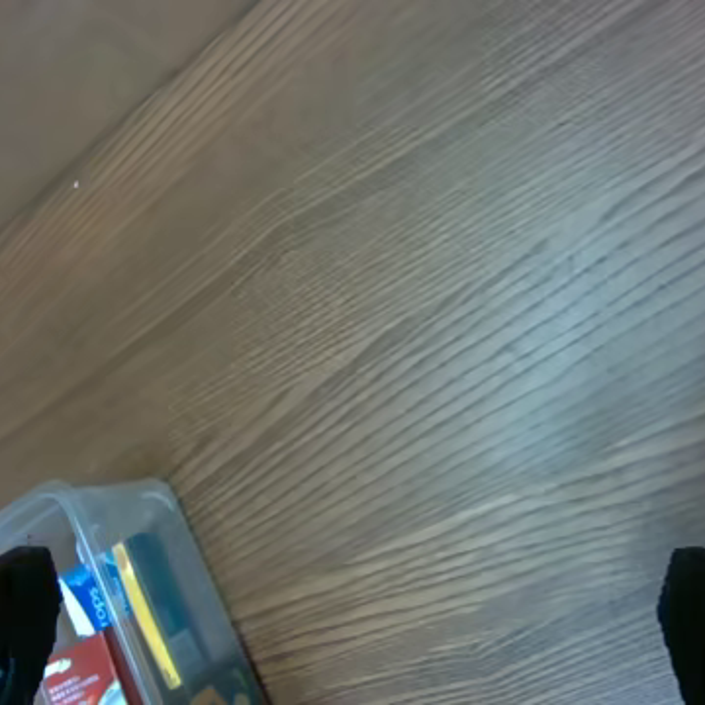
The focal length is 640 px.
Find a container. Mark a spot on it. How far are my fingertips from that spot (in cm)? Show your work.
Where the fingertips would meet: pixel (349, 583), depth ≈ 9.5 cm
Container: pixel (114, 525), depth ≈ 41.9 cm
Ahead = object depth - fingertip depth = 41.9 - 9.5 = 32.4 cm
Right of the fingertips ≈ -15.6 cm
Down from the fingertips ≈ 8.1 cm
Straight-line distance = √(ahead² + right² + down²) = √(32.4² + (-15.6)² + 8.1²) = 36.9 cm
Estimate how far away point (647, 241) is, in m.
0.339
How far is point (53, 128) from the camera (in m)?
0.483
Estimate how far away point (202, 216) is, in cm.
46.4
